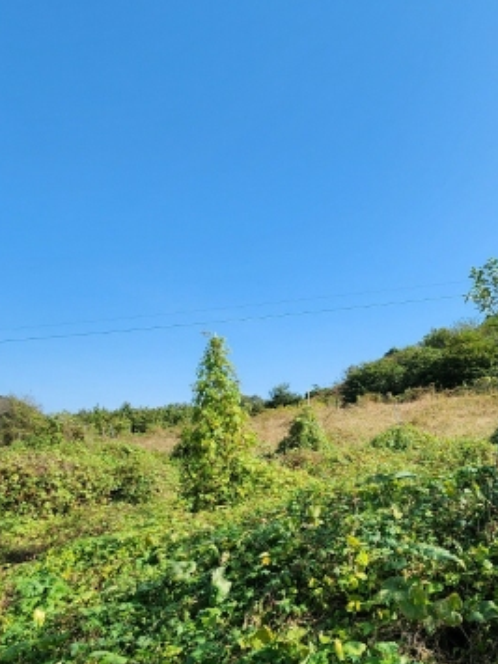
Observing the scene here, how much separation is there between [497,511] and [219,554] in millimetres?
2573

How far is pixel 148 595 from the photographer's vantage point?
4.66 metres

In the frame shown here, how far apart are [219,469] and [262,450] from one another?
933 cm

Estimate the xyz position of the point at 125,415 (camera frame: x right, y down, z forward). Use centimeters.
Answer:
(-843, 643, 3841)

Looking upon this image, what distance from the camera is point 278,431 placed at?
23641 mm

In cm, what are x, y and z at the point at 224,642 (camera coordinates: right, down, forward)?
(-17, 226, 353)

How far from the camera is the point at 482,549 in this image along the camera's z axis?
11.3ft

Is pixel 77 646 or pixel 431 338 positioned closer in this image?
pixel 77 646

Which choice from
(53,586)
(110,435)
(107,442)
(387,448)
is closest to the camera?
(53,586)

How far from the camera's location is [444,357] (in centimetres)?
3077

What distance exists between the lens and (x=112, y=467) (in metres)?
12.7

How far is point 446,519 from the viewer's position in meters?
4.10

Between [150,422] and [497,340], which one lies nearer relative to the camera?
[497,340]

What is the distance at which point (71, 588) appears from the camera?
563cm

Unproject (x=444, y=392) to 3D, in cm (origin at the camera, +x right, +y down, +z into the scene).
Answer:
(1119, 367, 2782)

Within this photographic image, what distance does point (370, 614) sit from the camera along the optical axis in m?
3.38

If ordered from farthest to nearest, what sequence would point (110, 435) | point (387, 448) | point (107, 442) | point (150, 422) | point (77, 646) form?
point (150, 422) → point (110, 435) → point (107, 442) → point (387, 448) → point (77, 646)

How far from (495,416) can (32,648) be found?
18086 millimetres

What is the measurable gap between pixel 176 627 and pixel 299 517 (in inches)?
61.1

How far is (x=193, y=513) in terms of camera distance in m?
8.73

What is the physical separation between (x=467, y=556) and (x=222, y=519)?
414 centimetres

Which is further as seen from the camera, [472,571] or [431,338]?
[431,338]

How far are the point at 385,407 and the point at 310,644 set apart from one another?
24.9 metres
